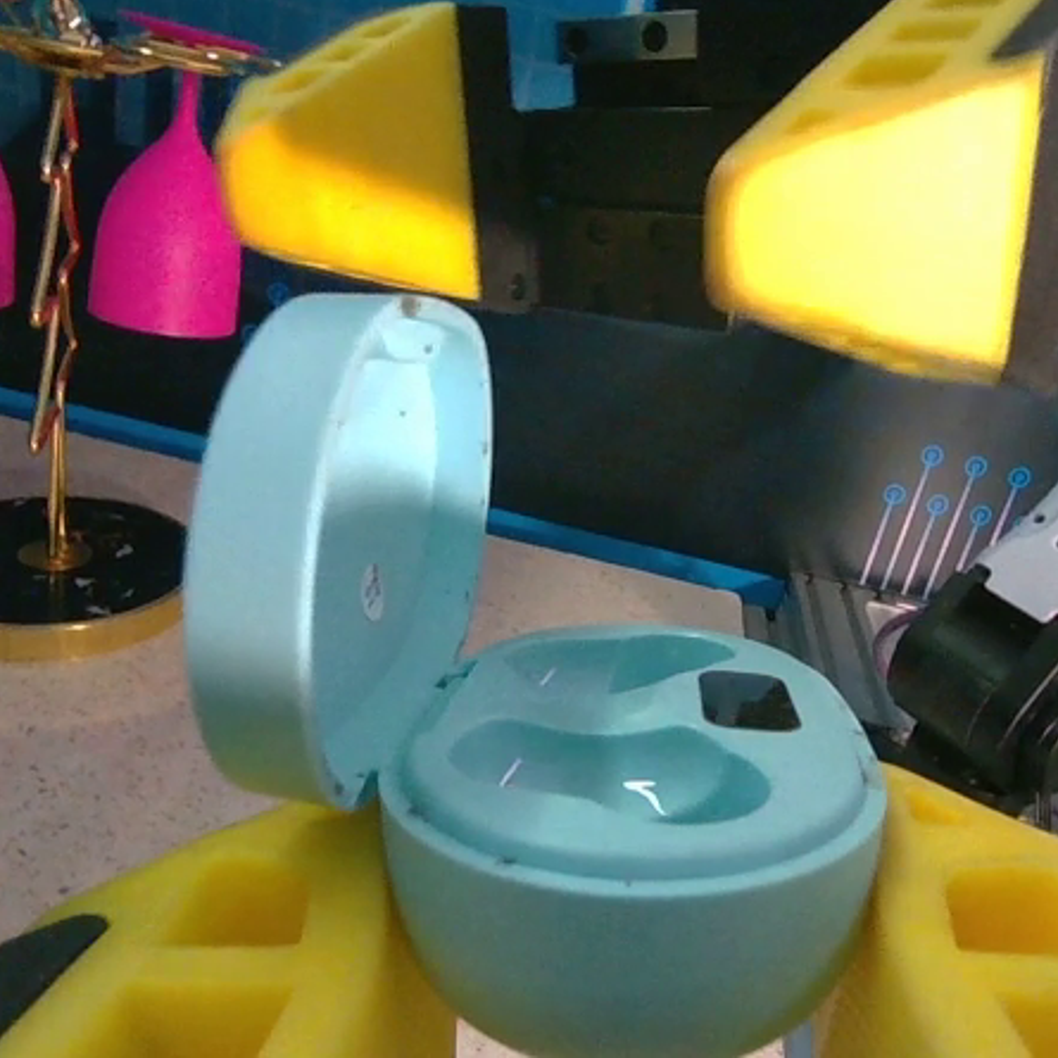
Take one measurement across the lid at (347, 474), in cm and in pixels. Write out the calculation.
Actual size ≈ 3.6 cm
Edges: (290, 798), (379, 295)
Size in the image = √((379 − 290)² + (798 − 295)²) = 511 px
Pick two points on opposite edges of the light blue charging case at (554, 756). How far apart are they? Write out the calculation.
Actual size ≈ 5.7 cm
Edges: (220, 415), (807, 1014)
Size in the image = √((807 − 220)² + (1014 − 415)²) = 839 px
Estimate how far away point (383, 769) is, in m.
0.071
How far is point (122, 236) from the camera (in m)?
0.520
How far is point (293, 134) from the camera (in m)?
0.150
